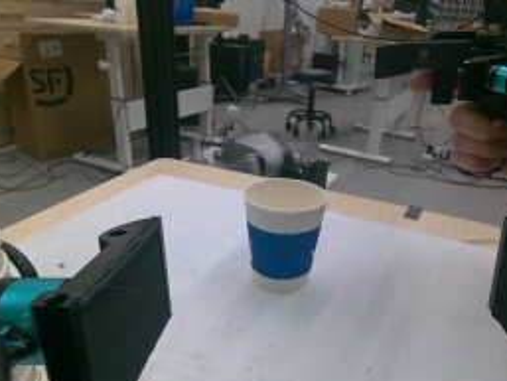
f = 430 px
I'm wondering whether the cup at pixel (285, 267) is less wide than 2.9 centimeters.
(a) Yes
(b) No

b

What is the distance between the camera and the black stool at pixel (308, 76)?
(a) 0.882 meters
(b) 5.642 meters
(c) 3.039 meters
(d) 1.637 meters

c

